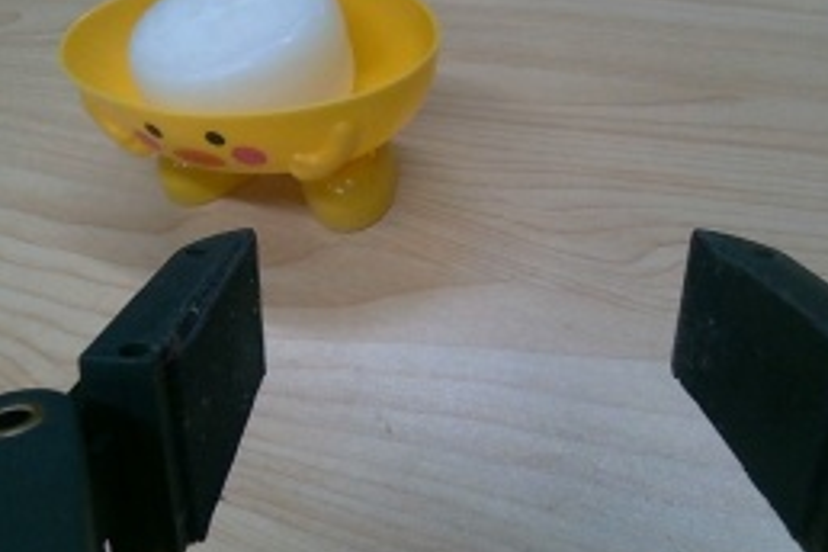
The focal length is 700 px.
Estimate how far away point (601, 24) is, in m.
0.28
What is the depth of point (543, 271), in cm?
20.6
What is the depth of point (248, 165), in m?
0.20
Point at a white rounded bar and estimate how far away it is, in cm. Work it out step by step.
Location: (245, 33)
Edge pixels: (133, 35), (345, 35)
Size in pixels = 345 - 133 = 212 px
Physical size: about 6.3 cm
Depth = focal length * physical size / size in pixels = 700 * 6.3 / 212 = 20.8 cm
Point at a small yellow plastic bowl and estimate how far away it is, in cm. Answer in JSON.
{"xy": [303, 133], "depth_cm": 18.7}
